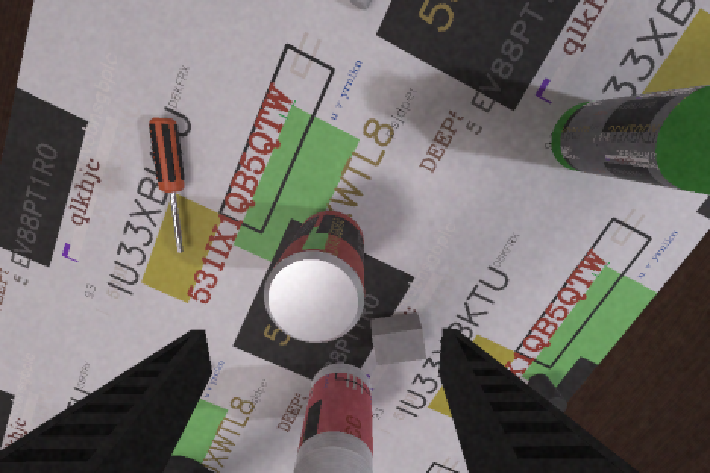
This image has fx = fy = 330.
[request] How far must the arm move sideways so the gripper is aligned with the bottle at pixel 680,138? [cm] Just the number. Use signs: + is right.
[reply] 18.5
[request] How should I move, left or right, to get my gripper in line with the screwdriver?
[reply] left
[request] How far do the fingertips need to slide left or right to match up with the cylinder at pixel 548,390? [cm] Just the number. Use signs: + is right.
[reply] 21.0
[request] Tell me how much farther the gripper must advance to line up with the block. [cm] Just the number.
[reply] 18.1
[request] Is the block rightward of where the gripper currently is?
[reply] yes
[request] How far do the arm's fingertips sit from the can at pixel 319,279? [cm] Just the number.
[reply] 9.9
